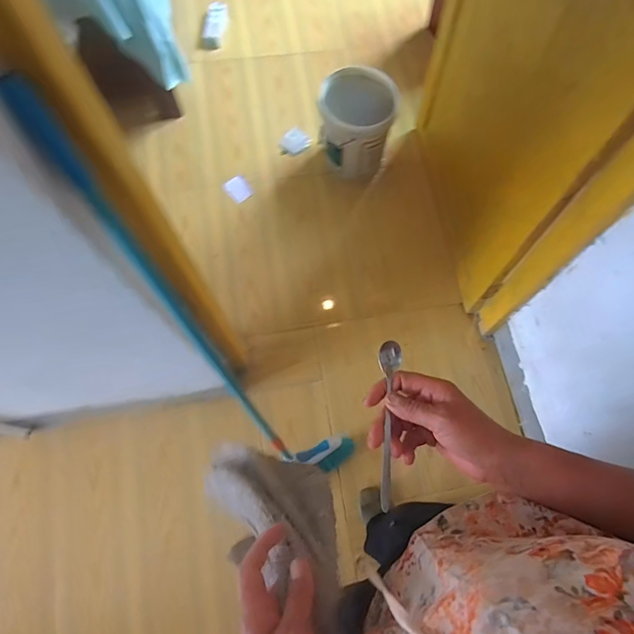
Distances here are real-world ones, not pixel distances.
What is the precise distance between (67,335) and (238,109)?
3.812 feet

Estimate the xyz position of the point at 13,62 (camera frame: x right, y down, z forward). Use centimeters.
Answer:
(-25.3, -21.1, 41.1)

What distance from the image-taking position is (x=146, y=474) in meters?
1.33

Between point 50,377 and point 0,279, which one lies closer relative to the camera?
point 0,279

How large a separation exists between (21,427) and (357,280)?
116.0 centimetres

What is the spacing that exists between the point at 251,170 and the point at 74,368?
0.95 meters

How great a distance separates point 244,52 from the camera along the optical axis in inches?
73.82

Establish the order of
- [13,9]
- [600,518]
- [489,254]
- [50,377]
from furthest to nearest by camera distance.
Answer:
[489,254], [50,377], [13,9], [600,518]

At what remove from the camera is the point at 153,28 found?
1.44 m

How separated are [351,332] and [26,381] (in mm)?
874

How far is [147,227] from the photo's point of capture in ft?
2.06

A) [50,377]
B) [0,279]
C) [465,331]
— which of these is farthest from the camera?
[465,331]

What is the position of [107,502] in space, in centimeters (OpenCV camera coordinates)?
(-64.5, 58.3, 132.5)

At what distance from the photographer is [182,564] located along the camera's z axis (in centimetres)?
123.1

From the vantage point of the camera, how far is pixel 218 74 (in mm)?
1865

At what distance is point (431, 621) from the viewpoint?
236 millimetres

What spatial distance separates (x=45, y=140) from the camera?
449 mm

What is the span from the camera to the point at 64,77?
46.7 centimetres

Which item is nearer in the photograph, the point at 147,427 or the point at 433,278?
the point at 147,427

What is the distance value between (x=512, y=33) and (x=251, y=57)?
1137 millimetres

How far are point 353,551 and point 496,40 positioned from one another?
4.604ft

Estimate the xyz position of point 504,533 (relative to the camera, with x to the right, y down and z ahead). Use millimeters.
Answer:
(164, 189, 338)

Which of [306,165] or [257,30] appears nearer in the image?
[306,165]
